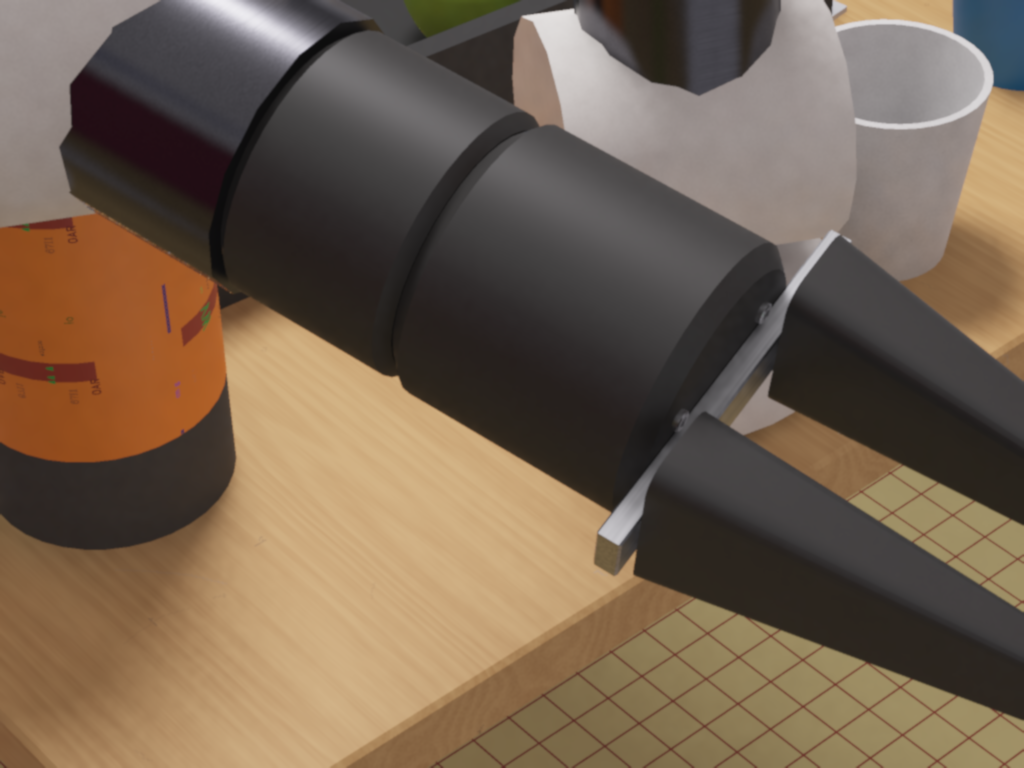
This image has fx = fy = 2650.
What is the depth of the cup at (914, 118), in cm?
101.2
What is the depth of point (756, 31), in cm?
87.8
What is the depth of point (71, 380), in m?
0.86
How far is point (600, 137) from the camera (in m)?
0.87
